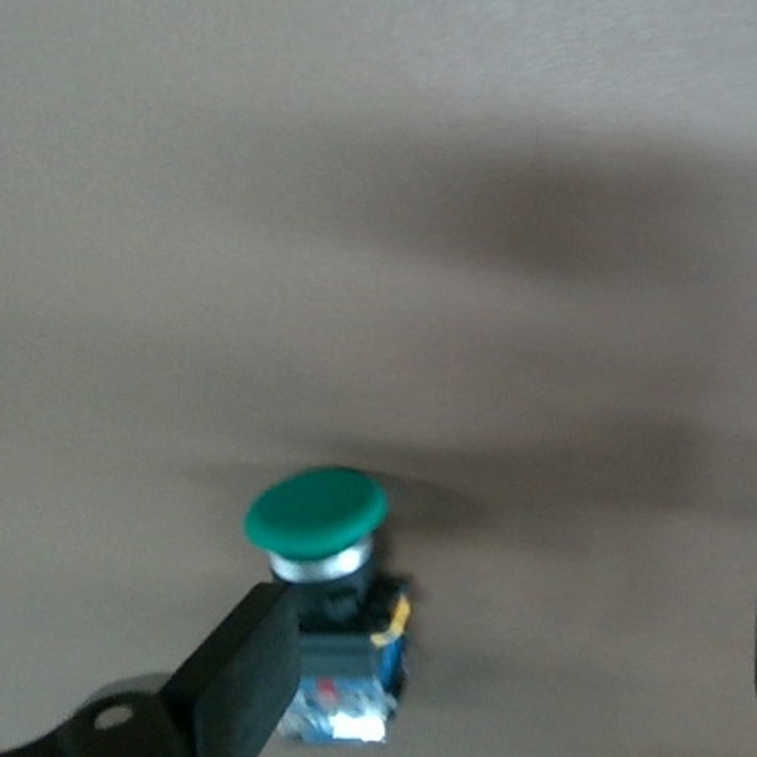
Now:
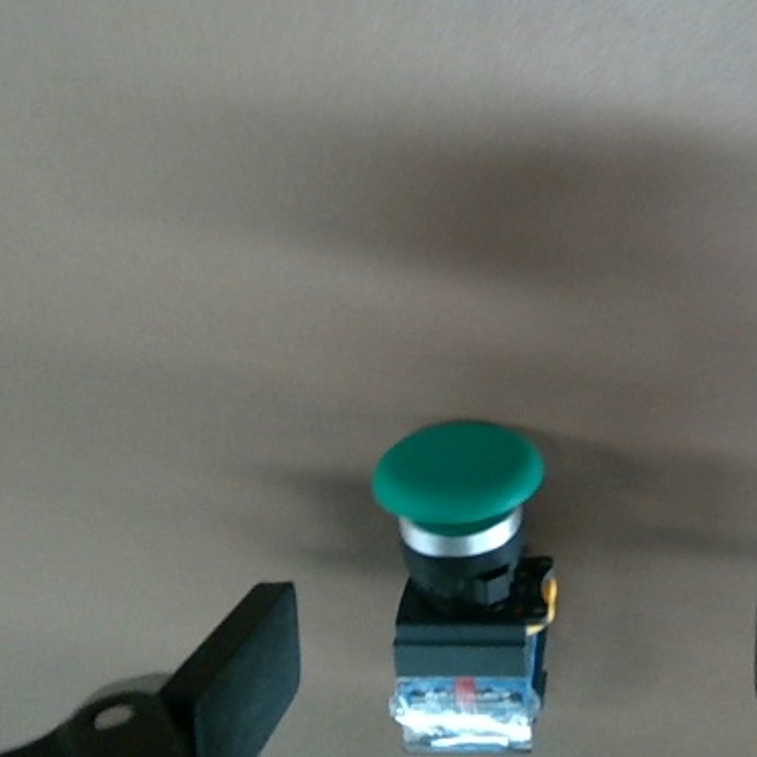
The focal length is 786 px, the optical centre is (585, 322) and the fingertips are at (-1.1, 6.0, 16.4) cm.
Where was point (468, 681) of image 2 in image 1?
[328, 683]
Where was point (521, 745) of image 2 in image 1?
[378, 740]
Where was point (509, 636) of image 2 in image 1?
[359, 645]
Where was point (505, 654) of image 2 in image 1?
[356, 660]
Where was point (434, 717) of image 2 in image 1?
[303, 714]
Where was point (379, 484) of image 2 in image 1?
[249, 523]
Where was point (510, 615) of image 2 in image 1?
[359, 627]
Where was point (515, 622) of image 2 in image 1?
[363, 633]
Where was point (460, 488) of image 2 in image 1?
[311, 525]
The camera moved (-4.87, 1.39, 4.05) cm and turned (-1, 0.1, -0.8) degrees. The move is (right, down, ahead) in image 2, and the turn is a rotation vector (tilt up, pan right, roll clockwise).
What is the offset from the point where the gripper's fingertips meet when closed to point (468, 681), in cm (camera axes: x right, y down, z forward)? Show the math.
Same point in image 1: (328, 683)
Lens distortion: small
With the camera's turn undone = (328, 683) rotated by (1, -0.1, 0.8) degrees = (324, 663)
Disparity in x = 324 − 468 = -144 px
Pixels from centre = 324 − 585 = -261 px
Depth = (focal length × move right − pixels from centre × move ahead) / disparity = (786 × (-4.87) − (-261) × 4.05) / (-144) = (-3827.82 − (-1057.05)) / (-144) = -2770.77 / (-144) = 19.2 cm
Right of the camera = (x − centre x) × depth / focal length = (468 − 585) × 19.2 / 786 = -2.9 cm
Down from the camera = (y − centre y) × depth / focal length = (681 − 322) × 19.2 / 786 = 8.8 cm
From the fingertips = (right, down, depth) − fingertips = (-2.9, 8.8, 19.2) − (-1.1, 6.0, 16.4) = (-1.8, 2.8, 2.8) cm
Would the fingertips close on that exact spot? no
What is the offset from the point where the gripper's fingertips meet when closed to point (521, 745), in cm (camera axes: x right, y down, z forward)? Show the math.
Same point in image 1: (378, 740)
Lens distortion: small
With the camera's turn undone = (378, 740) rotated by (1, -0.1, 0.8) degrees = (373, 720)
Disparity in x = 373 − 521 = -148 px
Pixels from centre = 373 − 585 = -212 px
Depth = (focal length × move right − pixels from centre × move ahead) / disparity = (786 × (-4.87) − (-212) × 4.05) / (-148) = (-3827.82 − (-858.6)) / (-148) = -2969.22 / (-148) = 20.1 cm
Right of the camera = (x − centre x) × depth / focal length = (521 − 585) × 20.1 / 786 = -1.6 cm
Down from the camera = (y − centre y) × depth / focal length = (745 − 322) × 20.1 / 786 = 10.8 cm
From the fingertips = (right, down, depth) − fingertips = (-1.6, 10.8, 20.1) − (-1.1, 6.0, 16.4) = (-0.5, 4.8, 3.7) cm
Would the fingertips close on that exact spot? no
